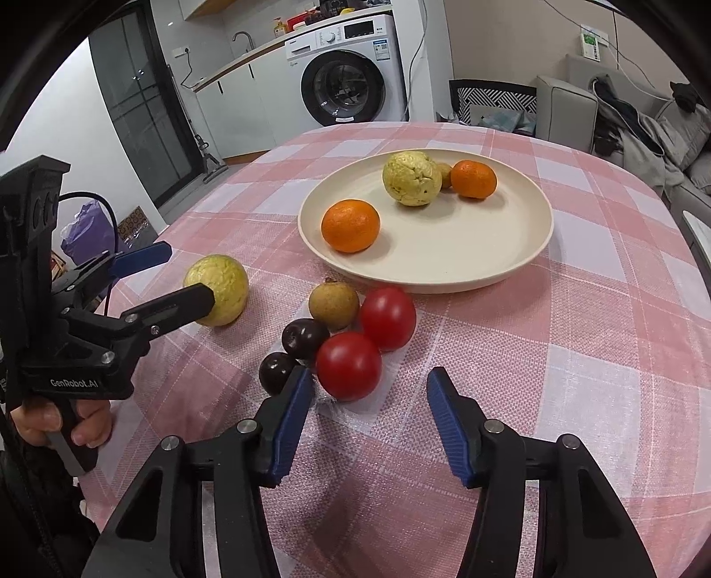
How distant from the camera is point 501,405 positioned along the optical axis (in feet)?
0.37

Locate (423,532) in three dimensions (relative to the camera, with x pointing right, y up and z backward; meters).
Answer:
(0.023, -0.095, -0.084)

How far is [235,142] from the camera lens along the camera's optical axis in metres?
1.73

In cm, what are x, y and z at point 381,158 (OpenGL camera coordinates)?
(1.3, 15.4, -25.1)

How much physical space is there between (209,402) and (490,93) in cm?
187.0

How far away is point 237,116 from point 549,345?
228.0cm

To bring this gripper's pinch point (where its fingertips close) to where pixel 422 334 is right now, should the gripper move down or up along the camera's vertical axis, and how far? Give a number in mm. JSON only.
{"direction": "up", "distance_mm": 21}

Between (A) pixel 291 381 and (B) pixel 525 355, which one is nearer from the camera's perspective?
(A) pixel 291 381

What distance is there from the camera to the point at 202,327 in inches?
7.09

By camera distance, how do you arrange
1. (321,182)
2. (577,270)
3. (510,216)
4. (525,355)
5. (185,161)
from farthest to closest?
1. (185,161)
2. (321,182)
3. (510,216)
4. (577,270)
5. (525,355)

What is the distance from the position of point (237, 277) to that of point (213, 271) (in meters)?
0.02

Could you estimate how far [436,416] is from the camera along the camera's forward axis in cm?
9.7

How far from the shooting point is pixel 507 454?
0.188 feet

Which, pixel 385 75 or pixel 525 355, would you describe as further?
pixel 385 75

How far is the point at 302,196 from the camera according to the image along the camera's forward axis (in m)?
0.28

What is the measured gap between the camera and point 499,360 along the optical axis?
12.7 cm

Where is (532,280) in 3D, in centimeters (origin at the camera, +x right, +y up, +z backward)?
(10.7, 1.7, -15.4)

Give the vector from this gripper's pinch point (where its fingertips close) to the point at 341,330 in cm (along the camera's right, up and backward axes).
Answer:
(-1.6, 2.3, -2.1)

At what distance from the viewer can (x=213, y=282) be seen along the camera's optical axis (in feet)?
0.49

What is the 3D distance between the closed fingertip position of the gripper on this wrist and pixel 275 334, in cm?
7.2

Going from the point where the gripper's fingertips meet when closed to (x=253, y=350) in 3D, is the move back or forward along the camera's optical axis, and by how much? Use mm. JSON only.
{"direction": "forward", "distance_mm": 30}

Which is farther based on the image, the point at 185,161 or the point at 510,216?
the point at 185,161

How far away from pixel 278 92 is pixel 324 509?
189.9 centimetres

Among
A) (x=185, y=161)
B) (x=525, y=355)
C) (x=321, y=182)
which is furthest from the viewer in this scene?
(x=185, y=161)

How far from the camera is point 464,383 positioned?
0.410 ft

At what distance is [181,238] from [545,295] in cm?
39.3

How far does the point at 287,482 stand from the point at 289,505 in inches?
0.47
